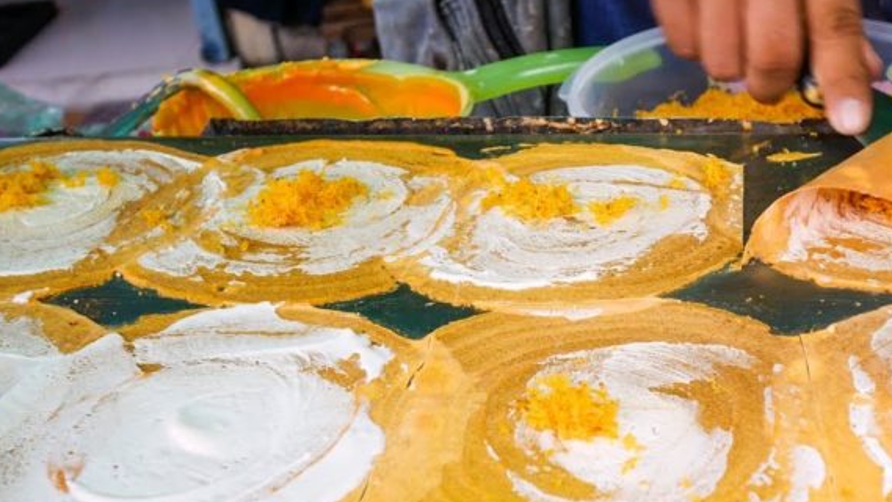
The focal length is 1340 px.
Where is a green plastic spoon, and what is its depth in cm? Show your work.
Position in the image: (463, 85)
Edge pixels: (101, 132), (594, 52)
Size in the image = √((594 − 101)² + (132 − 52)²) = 499 px
Actual size ≈ 20.3 cm
Distance from the camera = focal length × actual size ÷ size in the image = 1340 × 20.3 ÷ 499 = 54.5 cm
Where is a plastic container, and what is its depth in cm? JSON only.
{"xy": [685, 80], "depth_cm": 55.7}
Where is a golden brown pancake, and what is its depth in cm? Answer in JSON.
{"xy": [599, 480], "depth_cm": 36.1}
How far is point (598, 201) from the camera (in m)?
0.467
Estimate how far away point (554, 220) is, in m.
0.459
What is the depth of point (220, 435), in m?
0.376
